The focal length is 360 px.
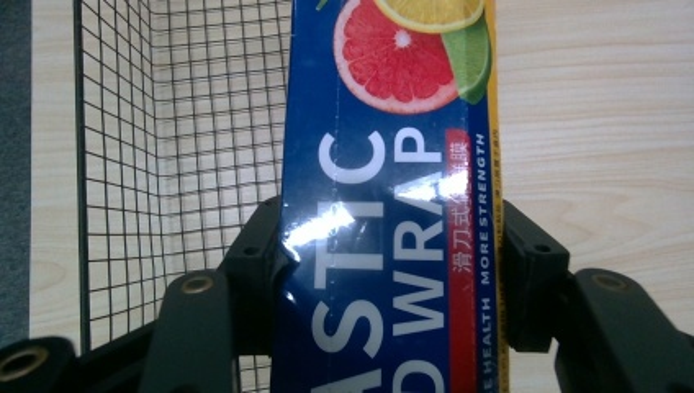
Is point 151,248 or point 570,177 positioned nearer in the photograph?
point 151,248

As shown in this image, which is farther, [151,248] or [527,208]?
[527,208]

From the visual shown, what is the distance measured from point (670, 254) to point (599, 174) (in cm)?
6.9

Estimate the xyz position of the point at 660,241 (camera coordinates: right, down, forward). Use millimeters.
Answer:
(210, 30, 236)

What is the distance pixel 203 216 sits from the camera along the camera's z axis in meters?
0.236

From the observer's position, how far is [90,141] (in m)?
0.242

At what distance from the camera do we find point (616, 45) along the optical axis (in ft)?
0.829

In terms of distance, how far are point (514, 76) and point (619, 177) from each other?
0.100 metres

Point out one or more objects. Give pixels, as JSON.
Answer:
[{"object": "wire mesh wall", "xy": [180, 146]}, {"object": "plastic wrap box", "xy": [385, 213]}]

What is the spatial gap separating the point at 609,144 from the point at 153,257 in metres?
0.312

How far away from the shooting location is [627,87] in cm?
24.9

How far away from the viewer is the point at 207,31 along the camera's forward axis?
25.1 centimetres

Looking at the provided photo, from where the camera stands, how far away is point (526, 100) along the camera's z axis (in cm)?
24.8

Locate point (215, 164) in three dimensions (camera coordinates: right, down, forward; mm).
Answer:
(-89, -22, 240)

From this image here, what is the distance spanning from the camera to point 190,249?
234 mm

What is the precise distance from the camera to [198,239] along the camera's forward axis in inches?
9.24

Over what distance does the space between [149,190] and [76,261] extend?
2.65 inches
